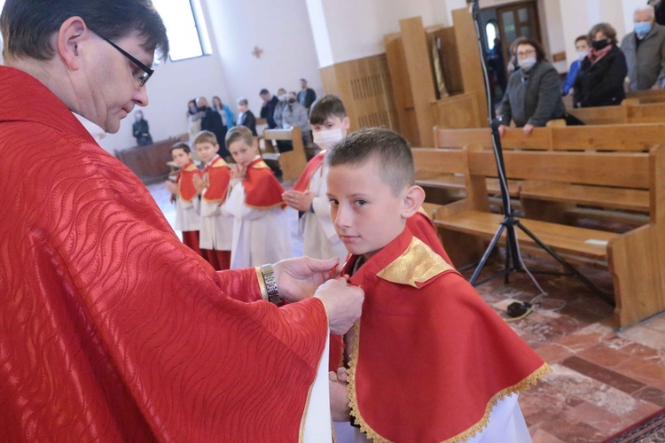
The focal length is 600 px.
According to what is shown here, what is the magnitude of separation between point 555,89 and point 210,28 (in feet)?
47.1

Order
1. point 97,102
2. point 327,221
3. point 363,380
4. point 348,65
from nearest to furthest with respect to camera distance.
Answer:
point 97,102 → point 363,380 → point 327,221 → point 348,65

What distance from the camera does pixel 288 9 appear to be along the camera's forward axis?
14641mm

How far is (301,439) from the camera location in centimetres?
132

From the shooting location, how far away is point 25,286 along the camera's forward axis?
104cm

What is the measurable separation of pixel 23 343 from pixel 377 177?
932 mm

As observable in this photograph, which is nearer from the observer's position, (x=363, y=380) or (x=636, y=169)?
(x=363, y=380)

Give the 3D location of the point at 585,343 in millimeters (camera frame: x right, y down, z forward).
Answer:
(1400, 674, 3332)

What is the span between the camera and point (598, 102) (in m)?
6.02

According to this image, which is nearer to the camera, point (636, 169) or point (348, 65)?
point (636, 169)

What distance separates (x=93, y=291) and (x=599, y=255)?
10.3ft

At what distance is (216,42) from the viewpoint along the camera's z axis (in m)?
17.9

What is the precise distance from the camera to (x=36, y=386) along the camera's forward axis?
1.06 metres

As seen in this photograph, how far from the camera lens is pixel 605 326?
3.48m

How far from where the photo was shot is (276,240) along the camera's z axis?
4723mm

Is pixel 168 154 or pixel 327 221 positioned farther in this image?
pixel 168 154

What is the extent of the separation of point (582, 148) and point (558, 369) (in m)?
2.16

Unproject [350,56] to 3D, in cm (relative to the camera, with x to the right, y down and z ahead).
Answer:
(29, -264, 962)

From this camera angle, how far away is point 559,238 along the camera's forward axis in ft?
12.9

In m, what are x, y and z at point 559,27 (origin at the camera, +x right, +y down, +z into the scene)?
(5.39, -4.62, 14.29)

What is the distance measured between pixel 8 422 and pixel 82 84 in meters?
0.67

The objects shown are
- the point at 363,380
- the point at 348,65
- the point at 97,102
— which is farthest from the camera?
the point at 348,65

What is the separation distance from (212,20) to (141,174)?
4.98 metres
